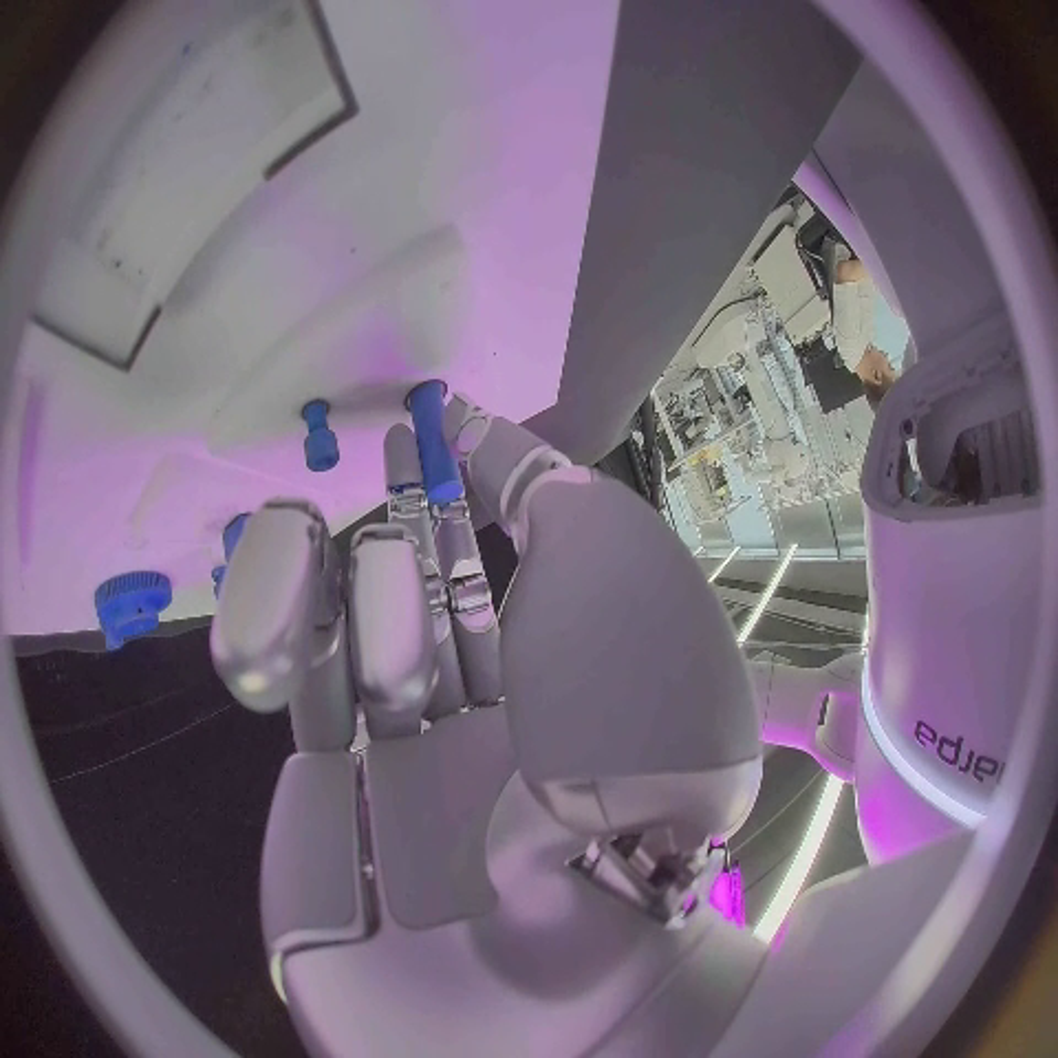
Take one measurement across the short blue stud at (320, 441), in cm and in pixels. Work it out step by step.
Actual size: about 2.3 cm
Opposite edges: (318, 399), (322, 470)
Apparent size = sqrt((322 - 318)^2 + (470 - 399)^2) = 71 px
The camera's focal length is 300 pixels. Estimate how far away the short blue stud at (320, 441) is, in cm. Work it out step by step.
Depth = focal length * actual size / apparent size = 300 * 2.3 / 71 = 9.7 cm
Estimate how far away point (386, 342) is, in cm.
9.8
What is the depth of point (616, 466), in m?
0.696
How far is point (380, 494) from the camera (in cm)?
21.8
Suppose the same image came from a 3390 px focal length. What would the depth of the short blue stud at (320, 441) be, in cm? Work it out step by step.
Depth = focal length * actual size / apparent size = 3390 * 2.3 / 71 = 109.8 cm
